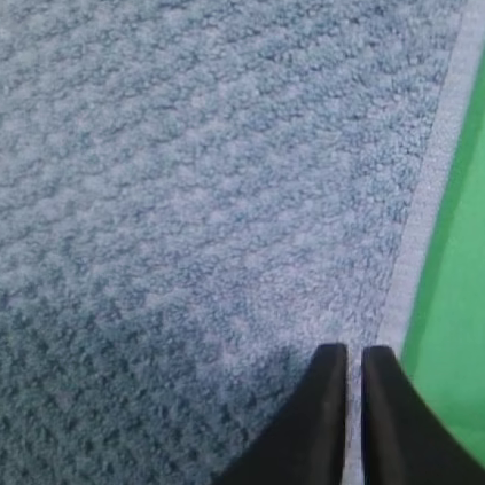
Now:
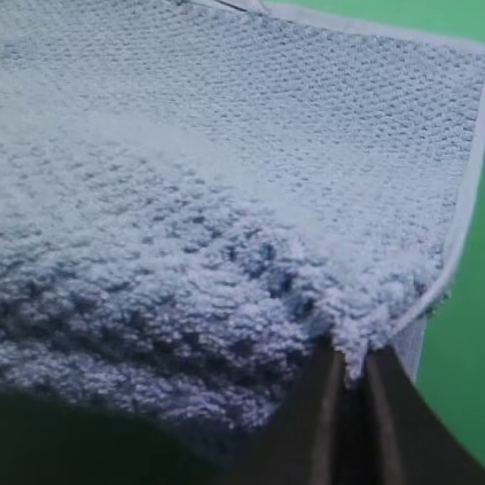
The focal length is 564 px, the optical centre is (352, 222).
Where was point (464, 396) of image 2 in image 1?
out of view
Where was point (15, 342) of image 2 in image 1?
out of view
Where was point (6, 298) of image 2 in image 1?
out of view
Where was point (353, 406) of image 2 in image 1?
on the gripper
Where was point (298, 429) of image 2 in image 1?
on the gripper
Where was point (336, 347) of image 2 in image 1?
on the gripper
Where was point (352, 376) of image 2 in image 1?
on the gripper
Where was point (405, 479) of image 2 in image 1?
on the gripper
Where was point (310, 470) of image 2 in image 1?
on the gripper
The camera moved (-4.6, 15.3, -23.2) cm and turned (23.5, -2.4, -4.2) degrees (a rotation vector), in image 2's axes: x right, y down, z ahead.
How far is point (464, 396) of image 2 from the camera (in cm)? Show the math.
In image 1: out of view, so can't triangulate
Depth ≈ 31.1 cm
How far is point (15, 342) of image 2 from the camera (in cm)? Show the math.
In image 1: out of view, so can't triangulate
Depth ≈ 15.3 cm
